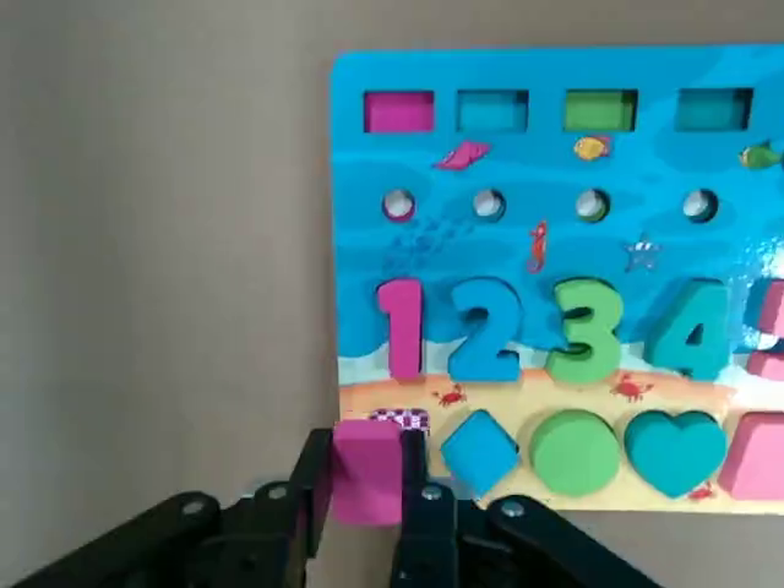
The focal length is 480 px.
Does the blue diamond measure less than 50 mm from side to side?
Yes
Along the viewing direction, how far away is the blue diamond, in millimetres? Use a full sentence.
Relative to the camera, the blue diamond sits at a depth of 188 mm.
